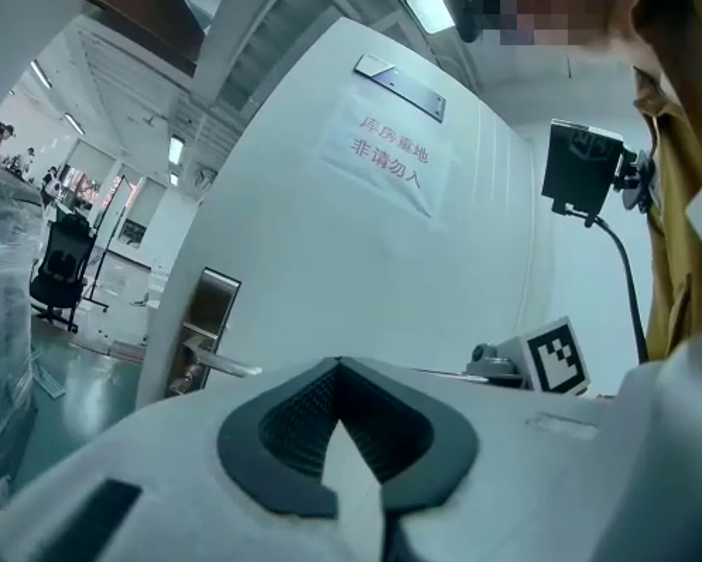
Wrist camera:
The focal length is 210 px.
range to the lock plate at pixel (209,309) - 320 millimetres
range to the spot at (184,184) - 3440 millimetres
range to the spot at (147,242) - 3472 millimetres
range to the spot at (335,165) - 394 millimetres
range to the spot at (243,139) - 330 millimetres
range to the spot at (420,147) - 463 millimetres
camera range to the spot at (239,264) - 344 millimetres
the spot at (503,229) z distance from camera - 570 millimetres
